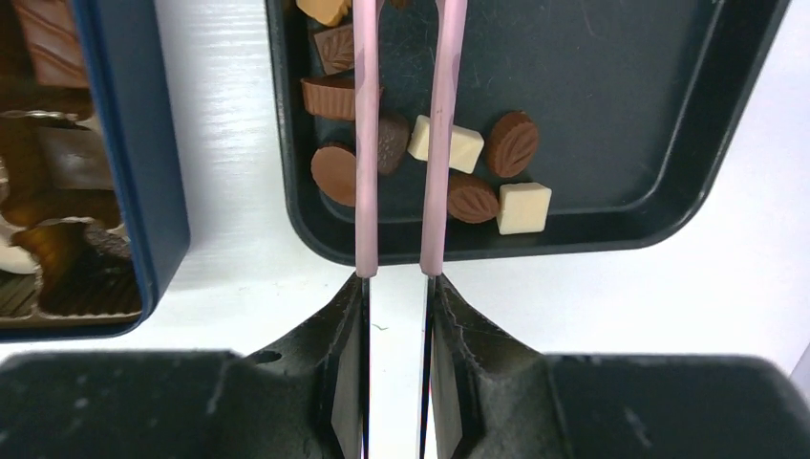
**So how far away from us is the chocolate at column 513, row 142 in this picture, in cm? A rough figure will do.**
21 cm.

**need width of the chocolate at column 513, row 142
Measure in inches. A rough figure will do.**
1 in.

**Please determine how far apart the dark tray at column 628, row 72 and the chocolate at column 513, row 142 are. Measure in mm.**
78 mm.

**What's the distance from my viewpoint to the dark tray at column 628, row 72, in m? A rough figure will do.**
0.22 m.

